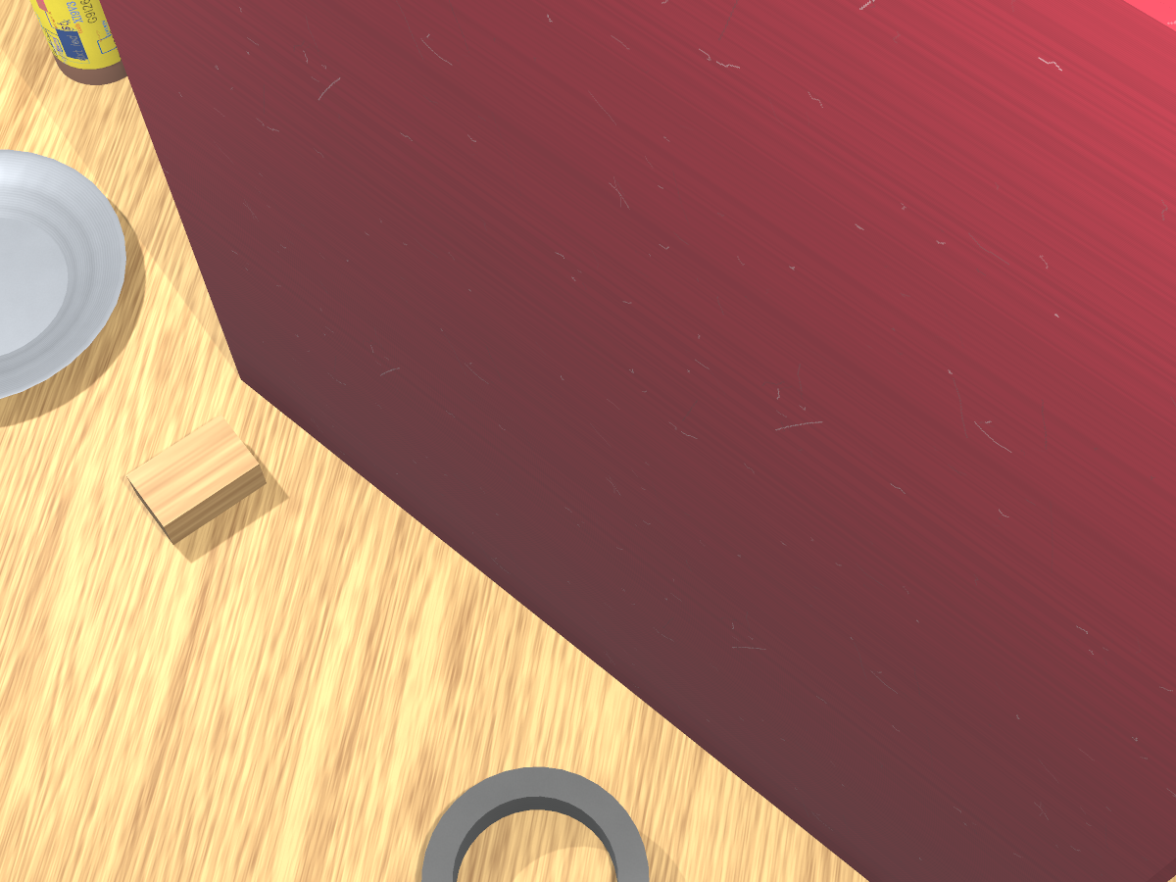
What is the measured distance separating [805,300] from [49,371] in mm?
572

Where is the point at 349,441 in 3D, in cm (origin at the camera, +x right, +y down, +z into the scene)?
(-12.1, 0.0, 90.1)

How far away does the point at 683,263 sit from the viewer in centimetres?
51.5

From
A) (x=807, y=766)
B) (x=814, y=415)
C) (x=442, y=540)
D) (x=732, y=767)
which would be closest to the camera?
(x=814, y=415)

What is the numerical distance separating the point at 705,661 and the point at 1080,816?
199 mm

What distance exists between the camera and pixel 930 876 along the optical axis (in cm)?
77.0

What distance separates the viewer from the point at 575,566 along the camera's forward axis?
79.5 centimetres

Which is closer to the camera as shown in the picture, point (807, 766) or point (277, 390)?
point (807, 766)

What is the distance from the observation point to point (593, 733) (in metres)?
0.871

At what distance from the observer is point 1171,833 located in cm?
57.0

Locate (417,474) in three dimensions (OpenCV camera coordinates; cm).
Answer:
(-8.2, 1.6, 86.0)

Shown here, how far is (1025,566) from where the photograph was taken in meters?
0.507

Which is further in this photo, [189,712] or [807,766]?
[189,712]

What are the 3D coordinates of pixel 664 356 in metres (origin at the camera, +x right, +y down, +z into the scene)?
(0.025, -0.027, 0.570)

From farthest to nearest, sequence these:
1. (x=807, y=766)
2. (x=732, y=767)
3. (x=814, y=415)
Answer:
(x=732, y=767)
(x=807, y=766)
(x=814, y=415)

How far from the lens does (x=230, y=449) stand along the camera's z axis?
0.915m

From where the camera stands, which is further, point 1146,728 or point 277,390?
point 277,390

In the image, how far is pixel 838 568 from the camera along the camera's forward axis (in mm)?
598

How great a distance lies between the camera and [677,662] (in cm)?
79.5

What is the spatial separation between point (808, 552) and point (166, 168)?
1.151ft

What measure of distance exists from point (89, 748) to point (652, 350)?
0.435 metres

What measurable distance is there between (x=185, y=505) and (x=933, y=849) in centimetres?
40.6

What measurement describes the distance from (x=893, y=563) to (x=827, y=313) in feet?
0.388
